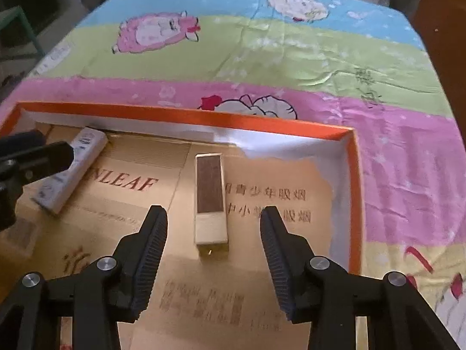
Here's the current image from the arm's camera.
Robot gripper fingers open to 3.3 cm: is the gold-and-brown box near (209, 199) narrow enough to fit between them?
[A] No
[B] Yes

B

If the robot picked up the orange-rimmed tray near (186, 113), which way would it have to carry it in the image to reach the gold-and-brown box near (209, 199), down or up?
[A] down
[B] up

A

